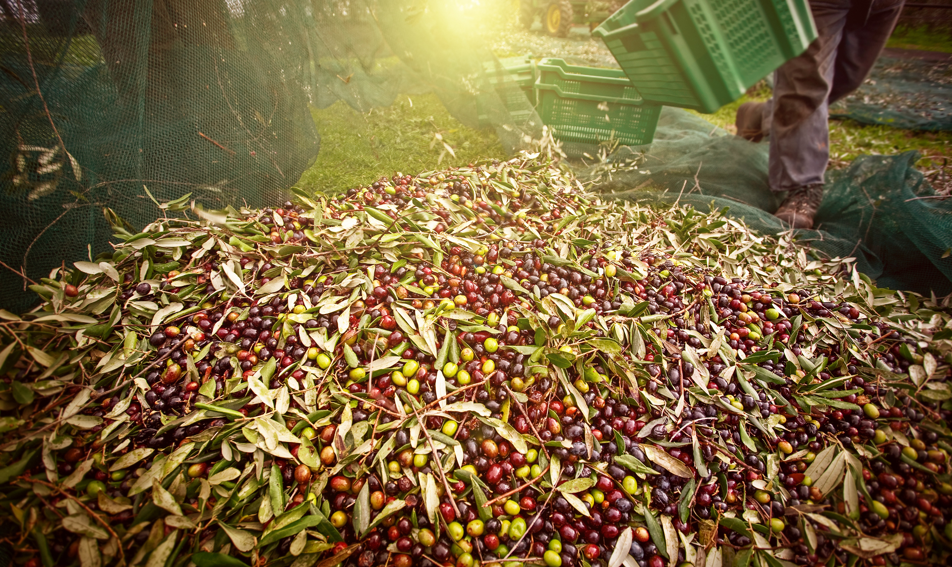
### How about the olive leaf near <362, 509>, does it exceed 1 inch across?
no

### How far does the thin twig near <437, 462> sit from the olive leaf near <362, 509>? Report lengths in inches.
3.1

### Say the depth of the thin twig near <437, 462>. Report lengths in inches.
16.9

